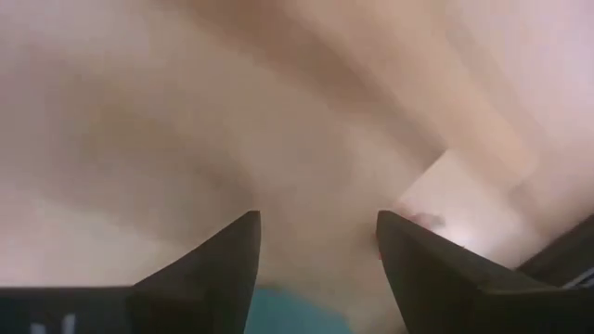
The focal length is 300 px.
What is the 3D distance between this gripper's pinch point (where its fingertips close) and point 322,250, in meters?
0.034

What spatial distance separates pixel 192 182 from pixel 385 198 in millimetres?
78

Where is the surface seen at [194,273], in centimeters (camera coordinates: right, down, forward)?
(-2.1, 2.2, 6.2)

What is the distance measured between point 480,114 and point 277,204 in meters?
0.085

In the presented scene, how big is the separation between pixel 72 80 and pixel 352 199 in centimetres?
10.1

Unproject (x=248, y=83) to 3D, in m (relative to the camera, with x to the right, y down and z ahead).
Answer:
(-0.014, -0.025, 0.089)

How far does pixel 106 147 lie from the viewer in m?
0.090

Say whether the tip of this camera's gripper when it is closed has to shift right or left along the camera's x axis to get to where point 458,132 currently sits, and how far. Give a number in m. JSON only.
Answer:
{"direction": "right", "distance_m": 0.054}

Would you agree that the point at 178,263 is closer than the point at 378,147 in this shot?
Yes

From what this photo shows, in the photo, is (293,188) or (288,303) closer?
(293,188)

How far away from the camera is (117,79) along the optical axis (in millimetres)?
81

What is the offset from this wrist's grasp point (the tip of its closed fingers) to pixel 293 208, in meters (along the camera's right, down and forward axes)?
(-0.011, -0.003, 0.010)

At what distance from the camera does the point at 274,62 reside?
8.7 centimetres

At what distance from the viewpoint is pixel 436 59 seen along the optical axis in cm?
9.7

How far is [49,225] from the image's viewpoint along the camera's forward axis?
0.101 metres

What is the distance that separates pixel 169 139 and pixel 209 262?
45mm

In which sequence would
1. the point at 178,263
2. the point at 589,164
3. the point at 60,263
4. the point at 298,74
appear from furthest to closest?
the point at 589,164
the point at 60,263
the point at 298,74
the point at 178,263

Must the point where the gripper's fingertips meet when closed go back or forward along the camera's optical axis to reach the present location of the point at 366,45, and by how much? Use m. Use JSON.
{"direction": "back", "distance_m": 0.019}

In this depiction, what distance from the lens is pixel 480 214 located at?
0.148 m

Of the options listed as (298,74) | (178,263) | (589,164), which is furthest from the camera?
(589,164)

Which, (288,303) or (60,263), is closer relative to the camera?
(60,263)

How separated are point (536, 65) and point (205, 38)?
11.4cm

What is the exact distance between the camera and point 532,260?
0.592 feet

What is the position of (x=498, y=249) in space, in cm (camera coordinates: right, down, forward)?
(11.6, 4.6, 16.9)

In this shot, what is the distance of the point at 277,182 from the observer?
0.364 ft

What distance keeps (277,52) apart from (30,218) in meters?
0.097

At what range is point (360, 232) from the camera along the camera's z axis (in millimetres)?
136
